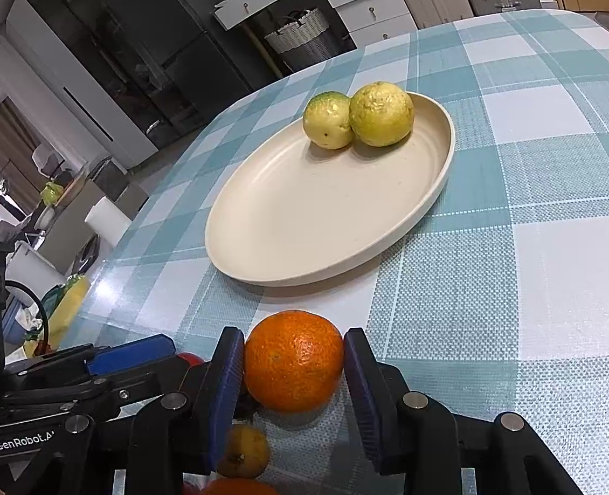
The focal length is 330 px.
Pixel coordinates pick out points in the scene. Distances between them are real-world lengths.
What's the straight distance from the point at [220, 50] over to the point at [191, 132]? 37.5 inches.
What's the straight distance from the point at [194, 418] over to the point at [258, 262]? 6.3 inches.
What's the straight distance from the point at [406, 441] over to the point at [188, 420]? 2.1 inches.
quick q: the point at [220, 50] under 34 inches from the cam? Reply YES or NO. NO.
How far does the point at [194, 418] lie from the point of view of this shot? 2.8 inches.
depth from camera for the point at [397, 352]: 5.5 inches.
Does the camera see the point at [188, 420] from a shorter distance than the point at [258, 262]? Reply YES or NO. YES.
